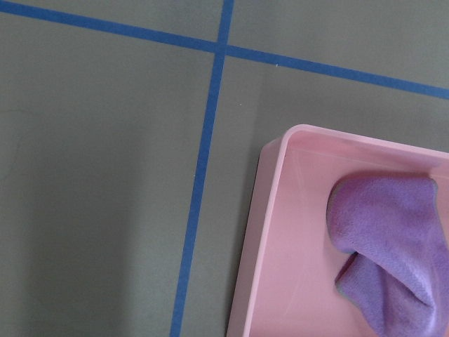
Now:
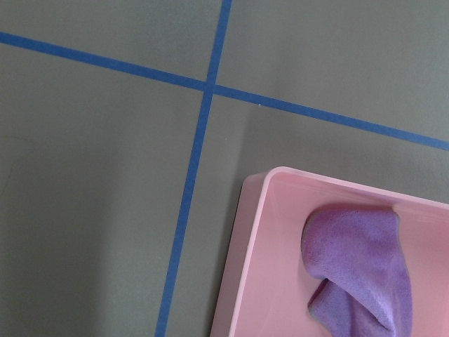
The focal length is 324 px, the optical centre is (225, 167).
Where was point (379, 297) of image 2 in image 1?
[415, 270]
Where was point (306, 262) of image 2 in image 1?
[332, 235]
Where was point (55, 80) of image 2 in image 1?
[57, 48]
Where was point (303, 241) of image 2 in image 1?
[328, 212]
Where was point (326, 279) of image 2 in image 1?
[355, 253]
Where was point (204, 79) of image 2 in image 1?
[215, 40]
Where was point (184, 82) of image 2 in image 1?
[193, 44]
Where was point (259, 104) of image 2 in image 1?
[276, 65]
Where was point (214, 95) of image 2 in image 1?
[226, 57]
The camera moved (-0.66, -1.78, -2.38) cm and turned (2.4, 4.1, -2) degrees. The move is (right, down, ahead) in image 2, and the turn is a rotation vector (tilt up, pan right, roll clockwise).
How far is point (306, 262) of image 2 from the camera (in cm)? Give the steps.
Same point in image 1: (332, 235)
Lens distortion: small
Corrected for the turn = (332, 235) rotated by (-2.4, -4.1, 2) degrees = (305, 251)
Disparity in y = 251 - 262 = -11 px
Pixels from centre = 251 - 167 = 84 px
Depth = (focal length * move down - pixels from centre * move ahead) / disparity = (324 * (-1.78) - 84 * (-2.38)) / (-11) = (-576.72 - (-199.92)) / (-11) = -376.8 / (-11) = 34.3 cm
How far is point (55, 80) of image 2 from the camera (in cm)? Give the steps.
Same point in image 1: (57, 48)
Lens distortion: small
Corrected for the turn = (57, 48) rotated by (-2.4, -4.1, 2) degrees = (33, 52)
Disparity in y = 52 - 80 = -28 px
Pixels from centre = 52 - 167 = -115 px
Depth = (focal length * move down - pixels from centre * move ahead) / disparity = (324 * (-1.78) - (-115) * (-2.38)) / (-28) = (-576.72 - 273.7) / (-28) = -850.42 / (-28) = 30.4 cm
